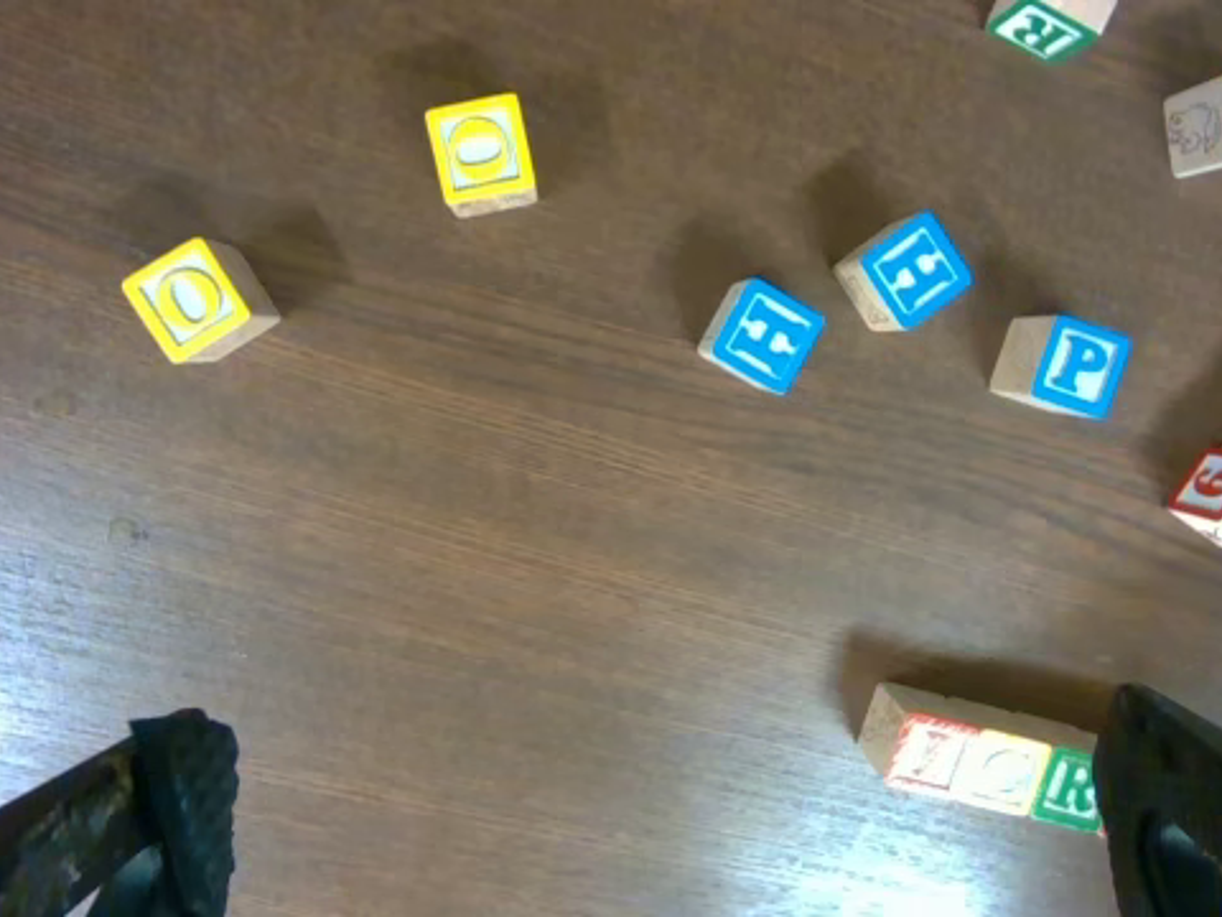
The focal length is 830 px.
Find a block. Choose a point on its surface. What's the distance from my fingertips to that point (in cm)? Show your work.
Where the fingertips would meet: pixel (631, 752), depth ≈ 9.5 cm
Block: pixel (199, 301), depth ≈ 26.4 cm
Forward = object depth - fingertip depth = 26.4 - 9.5 = 16.9 cm
Right of the fingertips ≈ -14.0 cm
Down from the fingertips ≈ -8.4 cm
Distance = √(forward² + right² + down²) = √(16.9² + (-14.0)² + (-8.4)²) = 23.5 cm
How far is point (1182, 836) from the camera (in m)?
0.078
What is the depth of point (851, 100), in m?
0.302
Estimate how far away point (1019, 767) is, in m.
0.311
